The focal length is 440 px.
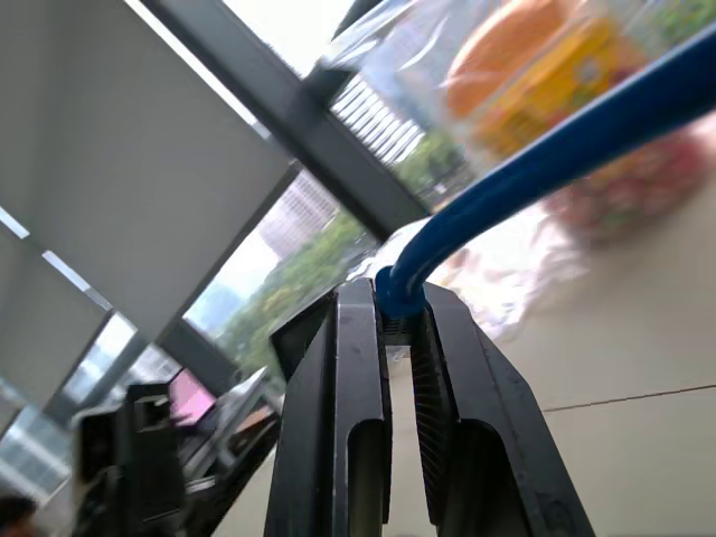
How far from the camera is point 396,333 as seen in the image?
0.279ft

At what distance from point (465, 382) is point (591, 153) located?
3.5 centimetres

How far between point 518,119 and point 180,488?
301mm

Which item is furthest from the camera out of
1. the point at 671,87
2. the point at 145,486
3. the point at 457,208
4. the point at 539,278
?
the point at 539,278

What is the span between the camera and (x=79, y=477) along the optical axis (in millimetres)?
224

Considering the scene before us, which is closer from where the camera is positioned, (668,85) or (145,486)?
(668,85)

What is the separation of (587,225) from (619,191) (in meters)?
0.031

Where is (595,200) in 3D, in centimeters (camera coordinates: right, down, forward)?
(16.9, -4.8, 30.6)

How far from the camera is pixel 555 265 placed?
324mm

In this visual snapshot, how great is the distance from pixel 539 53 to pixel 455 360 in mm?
274

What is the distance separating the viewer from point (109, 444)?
0.238 m

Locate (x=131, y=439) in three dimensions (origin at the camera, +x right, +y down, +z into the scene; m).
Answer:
(-0.121, 0.093, 0.238)

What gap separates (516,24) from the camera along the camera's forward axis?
278 millimetres

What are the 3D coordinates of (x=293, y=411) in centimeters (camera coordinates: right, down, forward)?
(-0.9, 2.0, 6.3)

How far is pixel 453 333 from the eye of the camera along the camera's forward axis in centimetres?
7.3

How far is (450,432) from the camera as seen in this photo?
0.061 meters

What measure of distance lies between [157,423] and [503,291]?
0.880 ft

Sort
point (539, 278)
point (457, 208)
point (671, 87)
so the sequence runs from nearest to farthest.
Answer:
point (671, 87), point (457, 208), point (539, 278)

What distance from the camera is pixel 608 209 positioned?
300 millimetres

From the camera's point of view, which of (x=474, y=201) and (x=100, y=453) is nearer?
(x=474, y=201)

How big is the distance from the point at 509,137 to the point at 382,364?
11.00 inches

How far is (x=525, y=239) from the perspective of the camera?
0.368 m

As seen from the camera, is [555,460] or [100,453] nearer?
[555,460]
